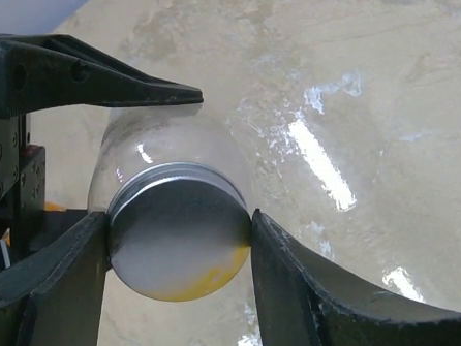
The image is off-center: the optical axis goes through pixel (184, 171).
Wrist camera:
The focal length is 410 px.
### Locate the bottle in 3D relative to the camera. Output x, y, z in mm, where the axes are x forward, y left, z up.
(136, 4, -4)

